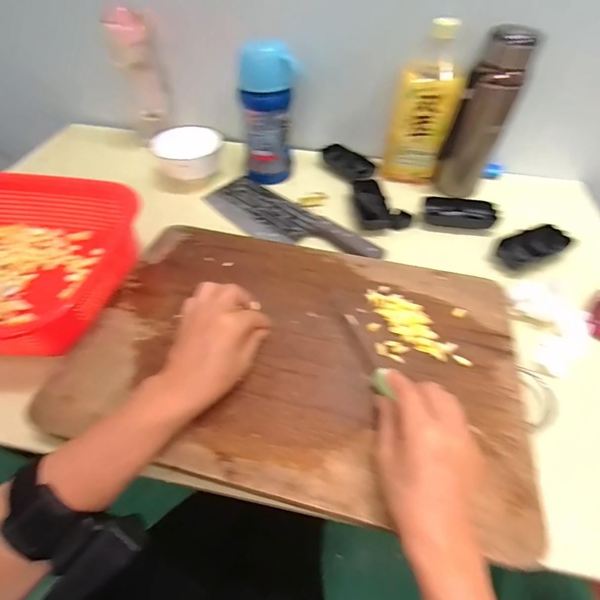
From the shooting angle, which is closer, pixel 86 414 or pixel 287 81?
pixel 86 414

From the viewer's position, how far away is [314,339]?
36.5 centimetres

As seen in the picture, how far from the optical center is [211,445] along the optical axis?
11.58 inches

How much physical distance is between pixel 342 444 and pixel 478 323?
20.2cm

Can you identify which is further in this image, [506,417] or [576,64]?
[576,64]

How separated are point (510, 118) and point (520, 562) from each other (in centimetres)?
84.2

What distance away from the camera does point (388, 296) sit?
394mm

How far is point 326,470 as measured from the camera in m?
0.28

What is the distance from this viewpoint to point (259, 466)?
286 mm

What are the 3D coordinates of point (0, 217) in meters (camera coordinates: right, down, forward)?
(-0.447, -0.124, 0.519)

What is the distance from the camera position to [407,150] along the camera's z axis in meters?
0.55

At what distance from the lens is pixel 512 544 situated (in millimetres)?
252

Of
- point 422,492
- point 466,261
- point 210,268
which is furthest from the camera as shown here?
point 466,261

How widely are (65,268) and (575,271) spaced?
2.158ft

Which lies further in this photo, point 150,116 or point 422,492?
point 150,116

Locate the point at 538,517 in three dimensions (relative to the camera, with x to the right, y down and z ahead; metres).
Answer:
(0.182, 0.166, 0.265)

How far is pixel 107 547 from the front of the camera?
246 millimetres

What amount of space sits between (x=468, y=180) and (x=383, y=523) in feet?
1.67

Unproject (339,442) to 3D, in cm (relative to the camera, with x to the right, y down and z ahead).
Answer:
(3.4, 12.3, 30.2)

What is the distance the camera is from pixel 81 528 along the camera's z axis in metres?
0.25

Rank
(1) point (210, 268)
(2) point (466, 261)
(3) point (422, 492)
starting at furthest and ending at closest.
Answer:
1. (2) point (466, 261)
2. (1) point (210, 268)
3. (3) point (422, 492)

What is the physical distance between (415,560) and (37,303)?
18.44 inches

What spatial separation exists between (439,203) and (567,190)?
9.23 inches
